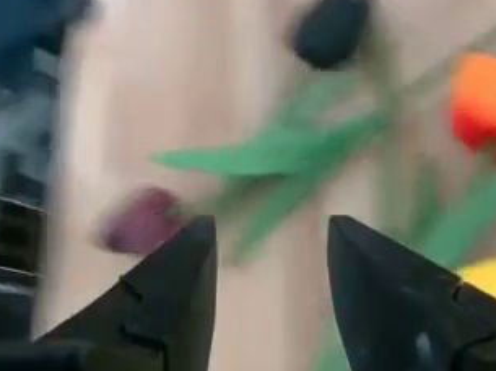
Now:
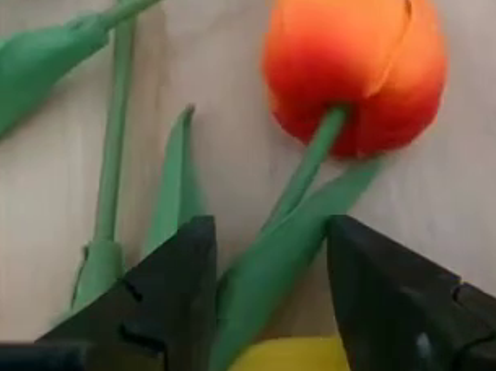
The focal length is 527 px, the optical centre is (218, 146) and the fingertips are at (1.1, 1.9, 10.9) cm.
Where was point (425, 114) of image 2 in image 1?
out of view
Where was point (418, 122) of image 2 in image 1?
out of view
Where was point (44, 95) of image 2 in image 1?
[345, 154]
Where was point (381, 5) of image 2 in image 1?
out of view
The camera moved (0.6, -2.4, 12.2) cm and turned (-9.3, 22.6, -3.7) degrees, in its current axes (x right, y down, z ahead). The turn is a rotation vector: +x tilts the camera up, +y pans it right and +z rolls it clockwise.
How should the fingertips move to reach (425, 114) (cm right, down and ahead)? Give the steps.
Same point in image 1: out of view, so can't triangulate
Depth ≈ 10.4 cm
Right of the camera = (x - centre x) * depth / focal length = (425 - 218) * 10.4 / 527 = 4.1 cm
Down from the camera = (y - centre y) * depth / focal length = (114 - 146) * 10.4 / 527 = -0.6 cm
Offset = (right, down, depth) - fingertips = (4.1, -0.6, 10.4) - (1.1, 1.9, 10.9) = (3.0, -2.5, -0.5) cm
Would closing now pinch that exact spot? no
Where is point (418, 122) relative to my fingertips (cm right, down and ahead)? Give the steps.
Same point in image 1: out of view, so can't triangulate
Depth ≈ 10.5 cm
Right of the camera = (x - centre x) * depth / focal length = (418 - 218) * 10.5 / 527 = 4.0 cm
Down from the camera = (y - centre y) * depth / focal length = (122 - 146) * 10.5 / 527 = -0.5 cm
Offset = (right, down, depth) - fingertips = (4.0, -0.5, 10.5) - (1.1, 1.9, 10.9) = (2.9, -2.4, -0.4) cm
Would closing now pinch that exact spot? no
